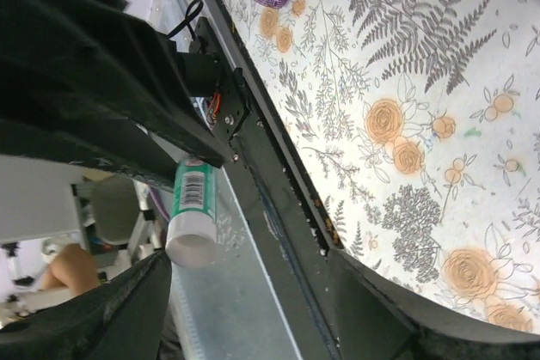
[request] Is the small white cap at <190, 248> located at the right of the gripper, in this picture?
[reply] no
